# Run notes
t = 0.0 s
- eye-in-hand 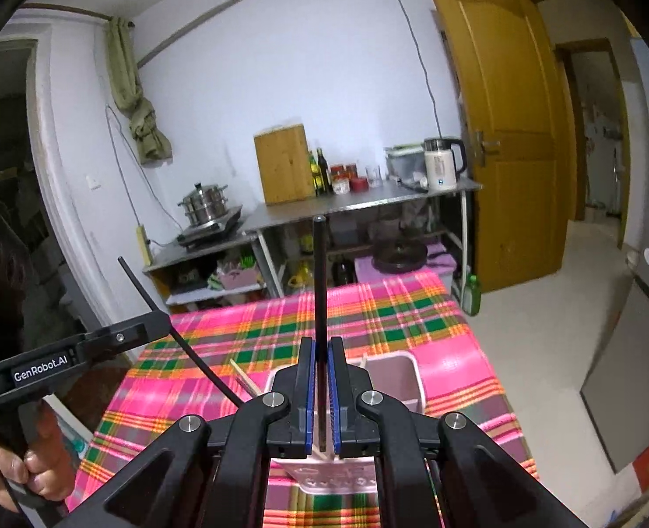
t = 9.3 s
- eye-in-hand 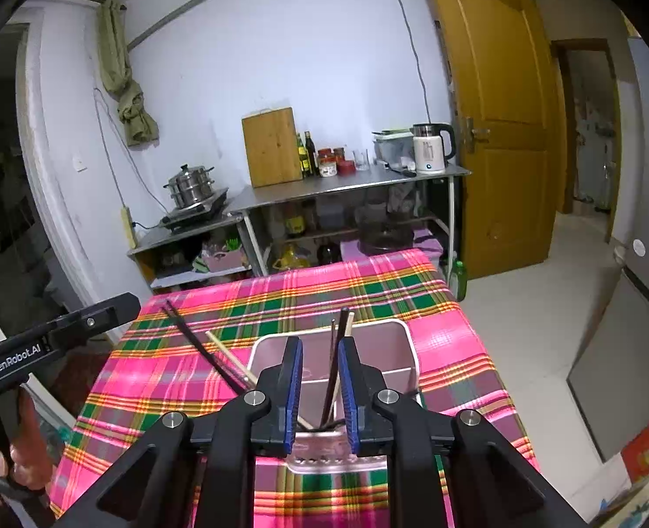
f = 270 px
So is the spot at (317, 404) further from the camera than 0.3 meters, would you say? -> No
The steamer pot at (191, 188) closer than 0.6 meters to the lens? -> No
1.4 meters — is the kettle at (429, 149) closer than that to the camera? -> Yes
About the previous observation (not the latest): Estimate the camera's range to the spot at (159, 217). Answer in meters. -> 1.50 meters, roughly.
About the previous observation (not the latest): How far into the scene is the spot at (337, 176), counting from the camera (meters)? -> Around 1.51 meters.
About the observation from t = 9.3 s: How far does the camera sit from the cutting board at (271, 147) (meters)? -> 1.45 meters or so.
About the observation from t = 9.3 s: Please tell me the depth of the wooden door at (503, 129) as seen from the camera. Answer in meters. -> It's roughly 1.09 meters from the lens.
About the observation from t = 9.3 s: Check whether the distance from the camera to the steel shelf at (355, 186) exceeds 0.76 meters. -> Yes
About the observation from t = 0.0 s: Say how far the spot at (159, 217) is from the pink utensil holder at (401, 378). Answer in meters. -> It comes to 1.74 meters.
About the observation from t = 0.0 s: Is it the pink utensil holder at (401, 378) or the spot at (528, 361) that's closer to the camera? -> The pink utensil holder at (401, 378) is in front.
